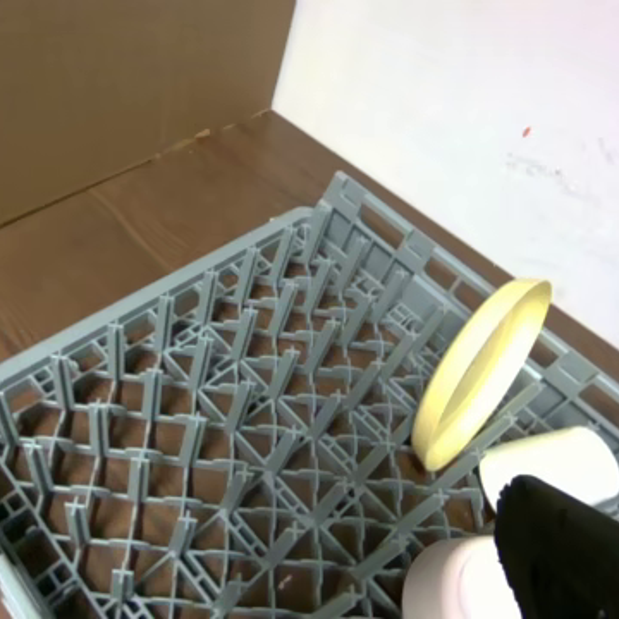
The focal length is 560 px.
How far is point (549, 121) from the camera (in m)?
0.607
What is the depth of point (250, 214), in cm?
72.6
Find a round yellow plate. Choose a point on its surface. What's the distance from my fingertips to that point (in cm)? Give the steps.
Where the fingertips would meet: pixel (221, 508), depth ≈ 9.5 cm
Round yellow plate: pixel (458, 375), depth ≈ 40.1 cm
Forward = object depth − fingertip depth = 40.1 − 9.5 = 30.6 cm
Right of the fingertips ≈ 16.7 cm
Down from the fingertips ≈ 1.3 cm
Straight-line distance = √(forward² + right² + down²) = √(30.6² + 16.7² + 1.3²) = 34.9 cm
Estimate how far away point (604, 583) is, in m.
0.070
